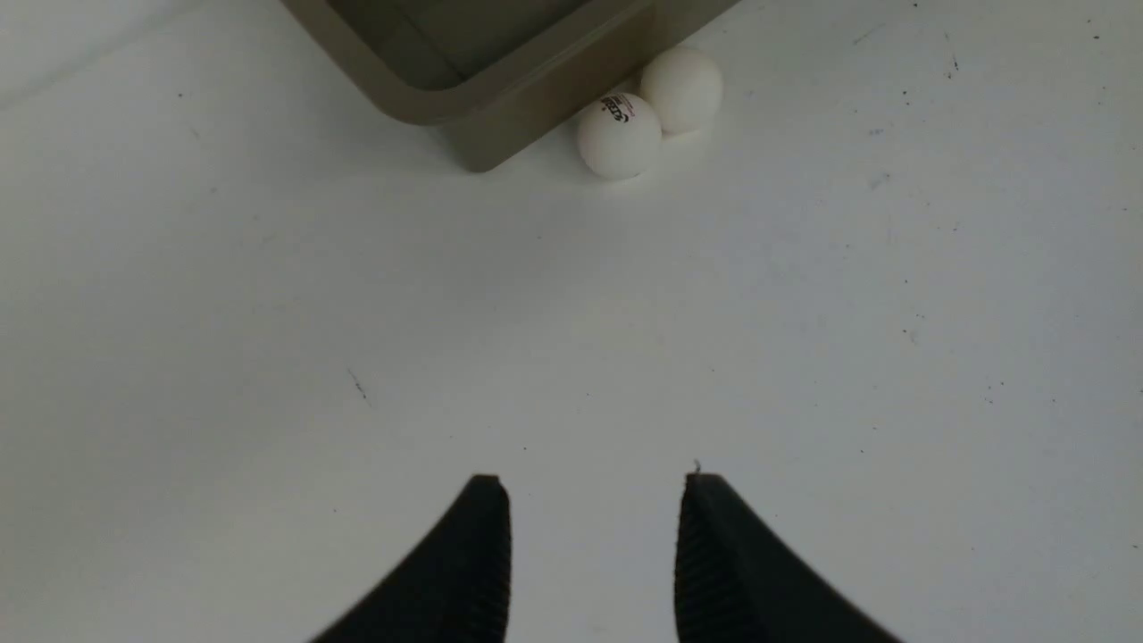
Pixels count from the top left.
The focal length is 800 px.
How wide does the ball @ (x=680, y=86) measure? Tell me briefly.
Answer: The true width of the ball @ (x=680, y=86) is 1.4 in.
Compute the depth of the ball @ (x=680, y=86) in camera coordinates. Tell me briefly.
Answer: Along the camera's viewing axis, the ball @ (x=680, y=86) is 15.0 in out.
